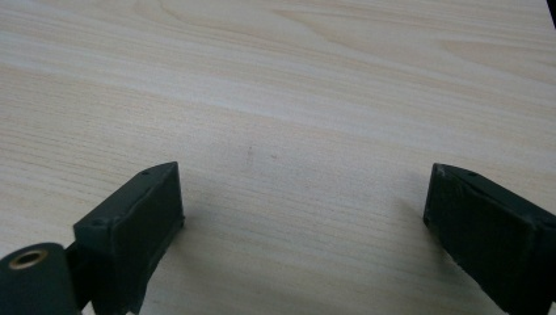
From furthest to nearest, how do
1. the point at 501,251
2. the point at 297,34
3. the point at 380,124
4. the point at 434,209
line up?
the point at 297,34
the point at 380,124
the point at 434,209
the point at 501,251

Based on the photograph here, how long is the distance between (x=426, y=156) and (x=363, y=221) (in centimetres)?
3.9

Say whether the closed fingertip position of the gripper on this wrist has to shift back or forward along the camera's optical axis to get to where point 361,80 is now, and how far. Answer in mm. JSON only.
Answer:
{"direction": "forward", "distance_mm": 20}

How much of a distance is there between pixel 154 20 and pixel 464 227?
16.8cm

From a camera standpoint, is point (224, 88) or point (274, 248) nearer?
point (274, 248)

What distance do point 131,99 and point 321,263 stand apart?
107 mm

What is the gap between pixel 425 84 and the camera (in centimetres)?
13.2

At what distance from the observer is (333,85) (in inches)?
5.17

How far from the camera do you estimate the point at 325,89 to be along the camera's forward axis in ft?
0.427

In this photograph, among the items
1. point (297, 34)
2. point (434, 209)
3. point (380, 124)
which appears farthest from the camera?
point (297, 34)

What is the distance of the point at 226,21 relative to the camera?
152mm

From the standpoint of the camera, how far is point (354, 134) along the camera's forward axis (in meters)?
0.119

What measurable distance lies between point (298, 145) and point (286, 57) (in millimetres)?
50

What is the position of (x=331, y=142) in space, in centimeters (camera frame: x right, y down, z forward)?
(2.2, -0.7, 11.7)

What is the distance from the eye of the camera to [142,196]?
67 millimetres

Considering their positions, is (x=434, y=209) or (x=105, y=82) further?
(x=105, y=82)

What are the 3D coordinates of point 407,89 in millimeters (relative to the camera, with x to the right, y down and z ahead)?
(60, -31, 130)

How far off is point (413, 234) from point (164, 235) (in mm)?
82

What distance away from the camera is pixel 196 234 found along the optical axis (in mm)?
100

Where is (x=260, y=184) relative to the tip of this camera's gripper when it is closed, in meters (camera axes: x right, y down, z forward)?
(-0.015, 0.002, -0.003)

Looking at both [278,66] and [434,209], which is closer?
[434,209]

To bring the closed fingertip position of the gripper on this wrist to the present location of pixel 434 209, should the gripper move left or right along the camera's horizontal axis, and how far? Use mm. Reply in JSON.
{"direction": "right", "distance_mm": 39}

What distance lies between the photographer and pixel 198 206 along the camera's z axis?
0.105 metres

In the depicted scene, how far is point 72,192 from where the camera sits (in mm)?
107

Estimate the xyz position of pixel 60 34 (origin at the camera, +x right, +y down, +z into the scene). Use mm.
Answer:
(-113, -65, 148)

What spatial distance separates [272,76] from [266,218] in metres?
0.068

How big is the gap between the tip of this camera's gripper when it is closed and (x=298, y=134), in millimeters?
19
